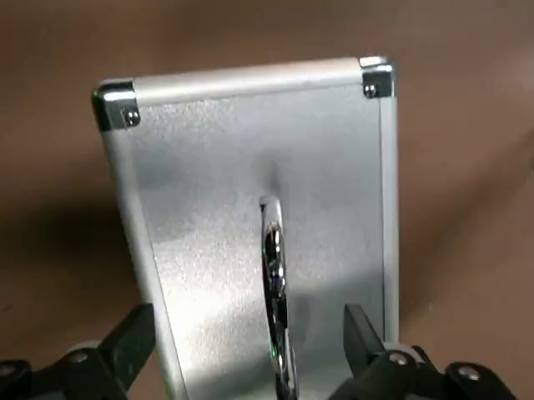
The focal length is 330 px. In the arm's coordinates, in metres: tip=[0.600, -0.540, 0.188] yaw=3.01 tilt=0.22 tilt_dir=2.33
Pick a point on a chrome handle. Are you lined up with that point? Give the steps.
Chrome handle: at (274, 287)
Where the gripper would land: (245, 279)
Error right in the picture ~ 0.013 m
Error up in the picture ~ 0.008 m (as if seen from straight overhead; perspective puts the point's pixel below the landing spot)
Picture right, in the arm's axes = (cos(yaw), sin(yaw)) = (cos(3.01), sin(3.01)) = (-0.991, 0.131)
Picture up, in the arm's axes = (-sin(yaw), cos(yaw)) = (-0.131, -0.991)
Move = error right * picture right + error up * picture up = 0.013 * (-0.991, 0.131) + 0.008 * (-0.131, -0.991) = (-0.014, -0.006) m
Target = tip + move = (0.600, -0.540) + (-0.014, -0.006) = (0.586, -0.546) m
Distance to move = sqrt((-0.014)**2 + (-0.006)**2) = 0.015 m
Lined up (within 0.02 m)? 0.015 < 0.02, so yes
